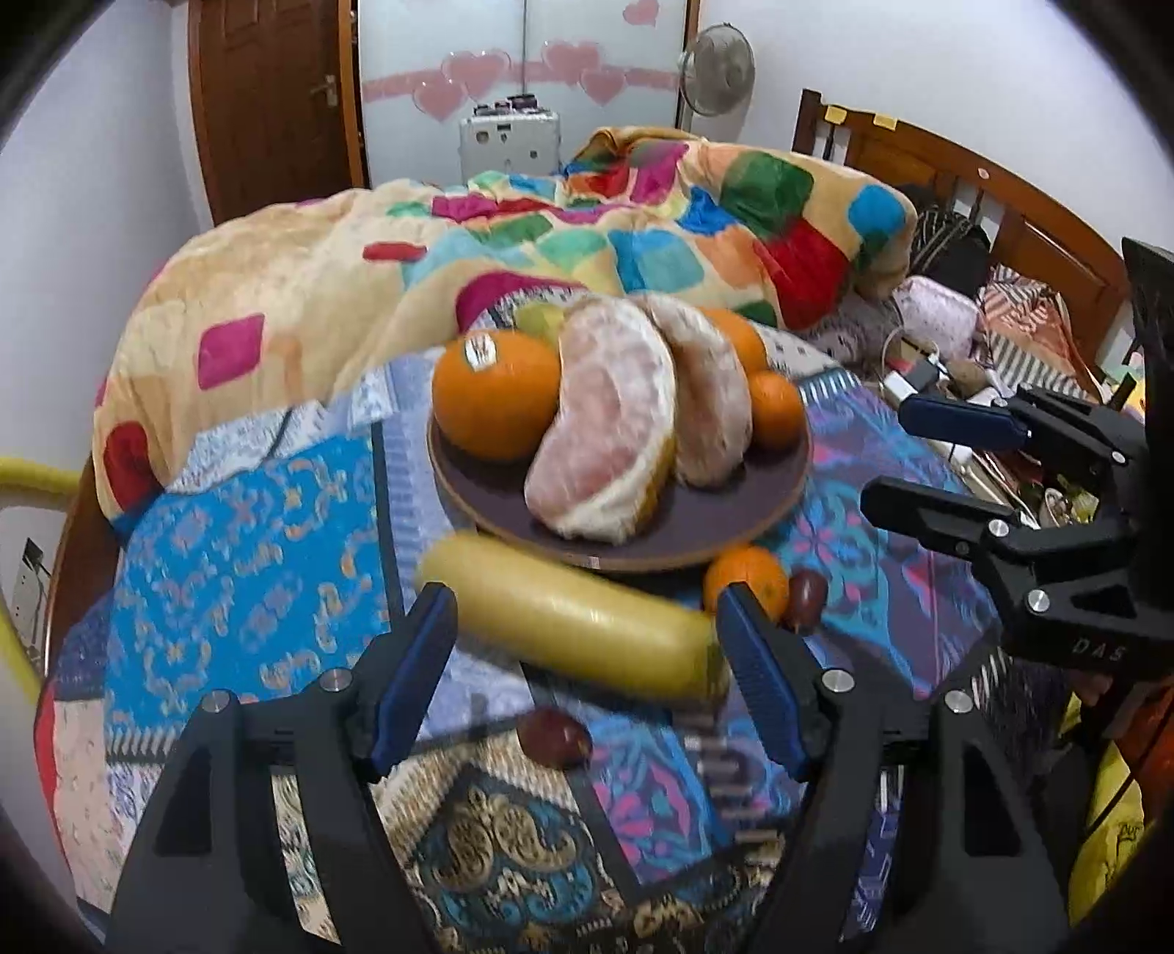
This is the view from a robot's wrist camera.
farther from camera: the large pomelo wedge at (601, 465) or the multicoloured blanket at (275, 310)? Answer in JSON.
=> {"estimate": "multicoloured blanket"}
Say the depth of the dark brown plate at (695, 525). Answer in centimetres. Answer in JSON.
=> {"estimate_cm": 18.5}
Let's figure out how wide the large pomelo wedge at (601, 465) is. Answer in centimetres. Answer in JSON.
=> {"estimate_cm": 4.6}
